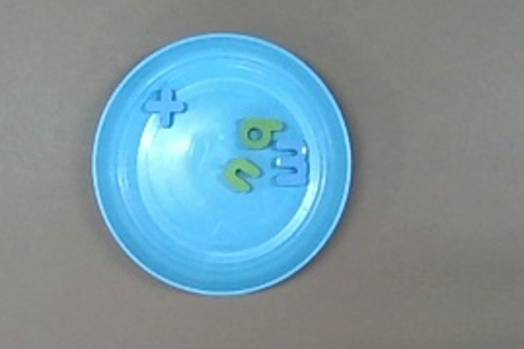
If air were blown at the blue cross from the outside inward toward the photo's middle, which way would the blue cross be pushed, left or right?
Right.
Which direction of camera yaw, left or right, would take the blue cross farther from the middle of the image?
Right.
